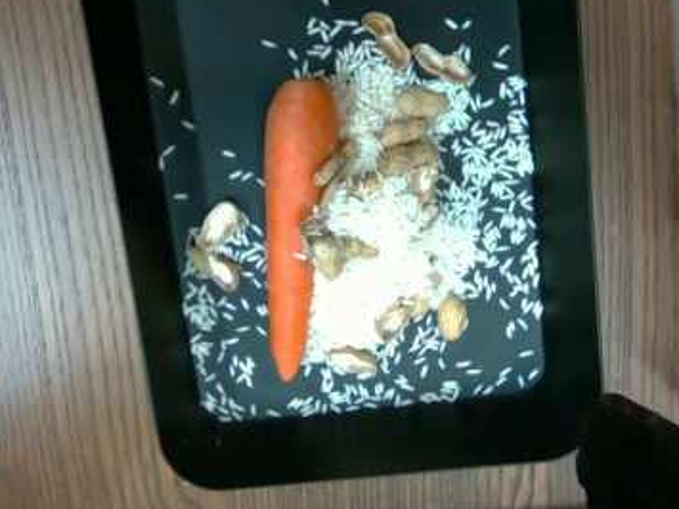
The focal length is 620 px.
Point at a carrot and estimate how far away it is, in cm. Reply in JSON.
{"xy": [305, 119], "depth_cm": 25.5}
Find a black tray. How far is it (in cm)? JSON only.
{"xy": [517, 427], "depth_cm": 29.5}
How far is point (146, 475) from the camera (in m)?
0.315
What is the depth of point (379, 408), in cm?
30.1
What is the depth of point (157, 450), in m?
0.313
